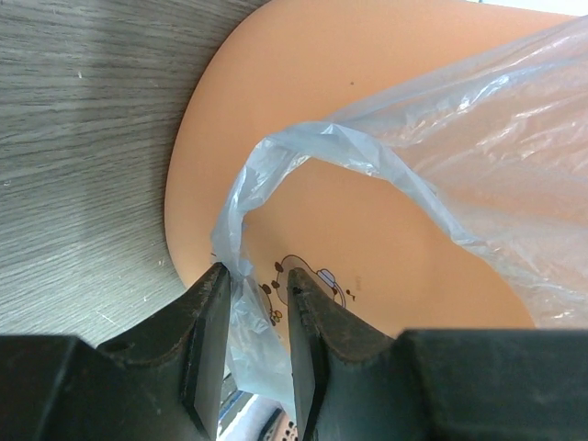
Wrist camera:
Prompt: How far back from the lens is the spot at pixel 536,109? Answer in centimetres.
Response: 12.1 cm

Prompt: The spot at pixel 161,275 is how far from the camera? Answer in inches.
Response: 8.6 in

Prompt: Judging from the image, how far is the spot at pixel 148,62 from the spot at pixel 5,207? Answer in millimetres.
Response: 74 mm

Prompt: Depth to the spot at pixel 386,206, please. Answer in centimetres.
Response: 13.3 cm

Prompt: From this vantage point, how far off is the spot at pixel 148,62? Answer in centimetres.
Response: 15.0 cm

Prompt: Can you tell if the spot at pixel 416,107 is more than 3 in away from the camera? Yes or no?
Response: Yes

